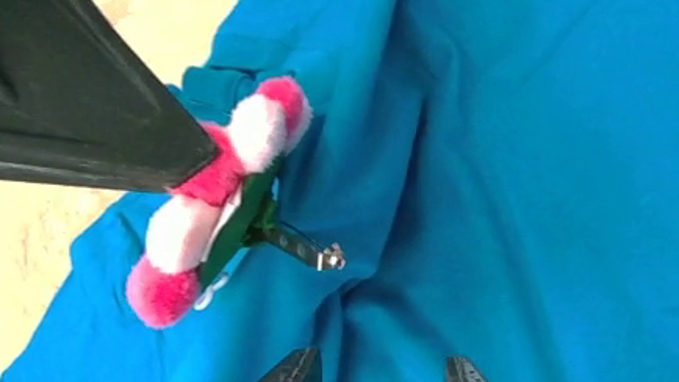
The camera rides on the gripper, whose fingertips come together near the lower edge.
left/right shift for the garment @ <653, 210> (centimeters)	right 8.3
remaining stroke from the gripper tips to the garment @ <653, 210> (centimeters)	7.4
